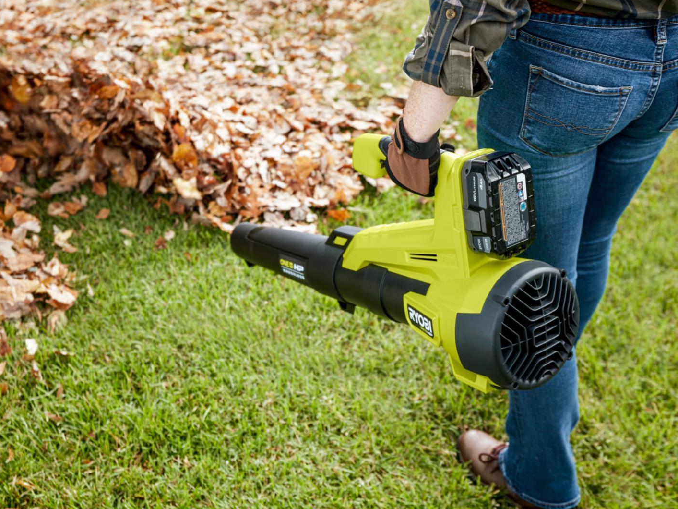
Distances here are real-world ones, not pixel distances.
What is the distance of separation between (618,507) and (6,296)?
2.94 m

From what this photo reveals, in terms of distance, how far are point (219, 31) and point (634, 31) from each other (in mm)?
4527

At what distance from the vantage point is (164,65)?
15.8 feet

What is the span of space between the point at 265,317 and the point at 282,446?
30.2 inches

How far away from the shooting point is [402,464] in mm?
2661

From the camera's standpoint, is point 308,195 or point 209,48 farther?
point 209,48

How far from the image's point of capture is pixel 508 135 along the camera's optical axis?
69.6 inches

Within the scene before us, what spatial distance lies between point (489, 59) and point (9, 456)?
2.35m

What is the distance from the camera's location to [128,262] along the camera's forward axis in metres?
3.42

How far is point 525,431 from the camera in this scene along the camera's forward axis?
7.48 feet

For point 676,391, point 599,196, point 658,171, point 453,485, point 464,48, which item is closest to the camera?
point 464,48

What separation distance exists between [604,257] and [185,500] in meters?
1.85

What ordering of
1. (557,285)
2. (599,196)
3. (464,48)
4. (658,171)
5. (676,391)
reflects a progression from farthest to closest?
1. (658,171)
2. (676,391)
3. (599,196)
4. (557,285)
5. (464,48)

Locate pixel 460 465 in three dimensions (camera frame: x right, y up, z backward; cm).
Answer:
(51, -89, -266)

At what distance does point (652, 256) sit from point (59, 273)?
135 inches

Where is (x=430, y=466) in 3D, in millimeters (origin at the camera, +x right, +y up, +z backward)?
(384, -898, -2649)

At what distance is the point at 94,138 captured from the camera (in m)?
3.61

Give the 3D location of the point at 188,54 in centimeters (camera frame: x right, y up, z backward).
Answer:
(-125, 166, -512)

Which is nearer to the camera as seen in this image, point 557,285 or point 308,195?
point 557,285

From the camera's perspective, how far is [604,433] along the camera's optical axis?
2.88 metres

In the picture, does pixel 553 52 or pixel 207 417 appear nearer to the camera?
pixel 553 52

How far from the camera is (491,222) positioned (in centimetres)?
160

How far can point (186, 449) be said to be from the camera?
2.59 m
